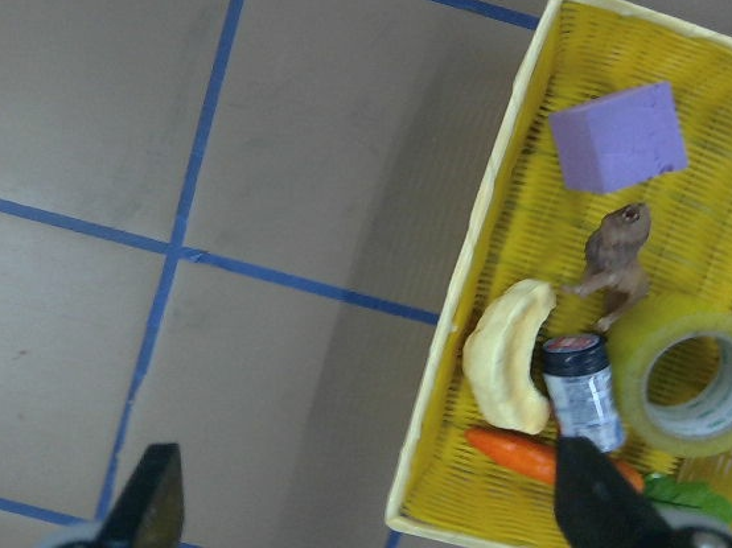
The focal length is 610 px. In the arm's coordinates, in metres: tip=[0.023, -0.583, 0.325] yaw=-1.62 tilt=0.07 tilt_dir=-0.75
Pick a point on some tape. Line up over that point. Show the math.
Tape: at (695, 428)
Spot straight below the gripper: (320, 285)
Error right in the picture ≈ 0.277 m
Error up in the picture ≈ -0.110 m
Picture right, in the arm's axes = (cos(yaw), sin(yaw)) = (cos(-1.62), sin(-1.62)) = (-0.049, -0.999)
Picture up, in the arm's axes = (-sin(yaw), cos(yaw)) = (0.999, -0.049)
Move = error right × picture right + error up × picture up = 0.277 × (-0.049, -0.999) + (-0.110) × (0.999, -0.049) = (-0.123, -0.271) m
Target = tip + move = (0.023, -0.583) + (-0.123, -0.271) = (-0.100, -0.854) m
Distance to move = √((-0.123)² + (-0.271)²) = 0.298 m
Lined up before the move (within 0.02 m)? 0.298 ≥ 0.02, so no
